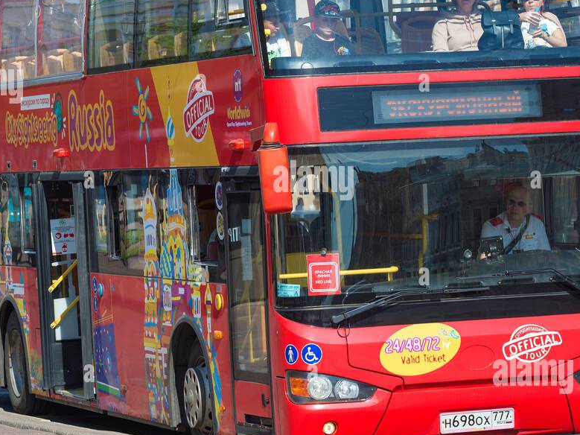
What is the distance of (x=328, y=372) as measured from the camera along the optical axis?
10.6 m

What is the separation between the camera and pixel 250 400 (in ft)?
37.2

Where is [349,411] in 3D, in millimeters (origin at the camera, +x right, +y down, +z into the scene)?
(377, 1229, 10623)

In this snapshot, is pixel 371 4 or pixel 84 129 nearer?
pixel 371 4

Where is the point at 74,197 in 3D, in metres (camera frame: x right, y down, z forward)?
(-1.90, -0.17, 14.78)

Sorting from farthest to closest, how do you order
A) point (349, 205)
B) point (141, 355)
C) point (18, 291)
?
point (18, 291)
point (141, 355)
point (349, 205)

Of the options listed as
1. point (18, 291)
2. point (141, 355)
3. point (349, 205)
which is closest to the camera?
point (349, 205)

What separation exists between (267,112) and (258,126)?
0.16 m

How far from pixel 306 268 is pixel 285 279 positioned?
16cm

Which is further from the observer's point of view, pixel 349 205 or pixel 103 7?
pixel 103 7

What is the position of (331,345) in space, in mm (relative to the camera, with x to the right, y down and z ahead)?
(264, 813, 10608)

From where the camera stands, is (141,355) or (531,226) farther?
(141,355)

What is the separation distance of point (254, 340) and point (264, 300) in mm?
398

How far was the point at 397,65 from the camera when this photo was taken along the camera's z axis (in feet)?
35.7

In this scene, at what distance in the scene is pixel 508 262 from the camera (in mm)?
10911

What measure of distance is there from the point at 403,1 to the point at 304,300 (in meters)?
2.05

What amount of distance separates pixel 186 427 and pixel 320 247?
2.71m

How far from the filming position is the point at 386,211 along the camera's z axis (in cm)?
1067

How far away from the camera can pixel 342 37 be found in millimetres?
10854

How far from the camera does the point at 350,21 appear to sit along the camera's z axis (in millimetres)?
10869

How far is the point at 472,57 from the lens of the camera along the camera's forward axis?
432 inches

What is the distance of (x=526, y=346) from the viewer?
10910 millimetres

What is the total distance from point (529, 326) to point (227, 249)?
2.19 meters
